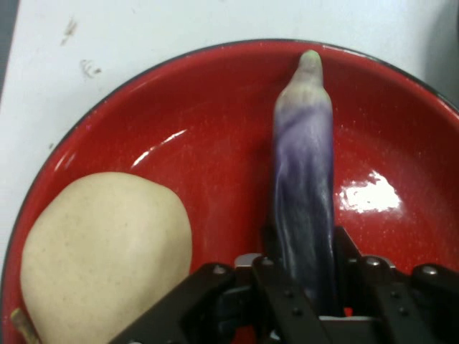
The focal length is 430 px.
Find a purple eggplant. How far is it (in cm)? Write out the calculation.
Location: (305, 173)
Edge pixels: (274, 184), (333, 182)
Span in pixels = sqrt((333 - 274)^2 + (184 - 182)^2) = 59 px
True span: about 2.4 cm
Depth = focal length * true span / span in pixels = 430 * 2.4 / 59 = 17.5 cm
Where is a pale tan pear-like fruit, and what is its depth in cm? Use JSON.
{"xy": [108, 251], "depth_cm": 17.0}
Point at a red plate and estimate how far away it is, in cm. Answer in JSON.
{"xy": [216, 107], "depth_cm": 25.0}
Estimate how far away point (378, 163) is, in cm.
23.3
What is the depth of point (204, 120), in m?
0.25
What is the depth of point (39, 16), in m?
0.30
